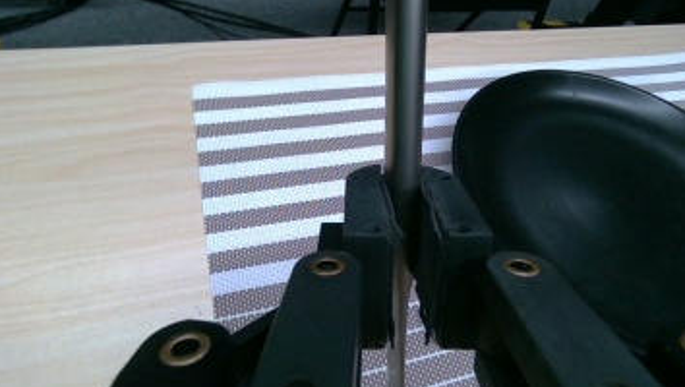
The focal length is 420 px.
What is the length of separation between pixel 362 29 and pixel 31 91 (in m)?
1.24

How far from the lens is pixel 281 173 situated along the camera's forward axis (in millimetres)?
247

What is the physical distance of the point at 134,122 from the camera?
0.26 m

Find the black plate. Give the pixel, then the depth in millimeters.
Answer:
[622, 202], 249 millimeters

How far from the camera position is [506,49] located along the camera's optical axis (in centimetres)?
34.7

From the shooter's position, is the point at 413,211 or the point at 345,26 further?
the point at 345,26

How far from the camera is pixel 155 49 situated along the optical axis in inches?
11.83

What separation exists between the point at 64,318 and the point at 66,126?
12.0 centimetres

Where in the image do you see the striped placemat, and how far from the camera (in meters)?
(283,161), 0.253 meters

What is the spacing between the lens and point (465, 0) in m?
0.88

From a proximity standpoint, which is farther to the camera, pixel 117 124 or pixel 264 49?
pixel 264 49

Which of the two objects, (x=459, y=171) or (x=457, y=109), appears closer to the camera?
(x=459, y=171)

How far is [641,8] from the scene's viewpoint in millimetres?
1246

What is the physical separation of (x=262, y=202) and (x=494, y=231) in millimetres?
125

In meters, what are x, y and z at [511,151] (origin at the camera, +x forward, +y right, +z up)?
(0.260, 0.107, 0.026)

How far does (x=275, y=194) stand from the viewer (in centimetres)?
23.8

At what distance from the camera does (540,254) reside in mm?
220

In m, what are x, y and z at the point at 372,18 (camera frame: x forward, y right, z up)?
(0.897, 0.066, 0.380)

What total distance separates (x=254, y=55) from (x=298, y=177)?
0.12m
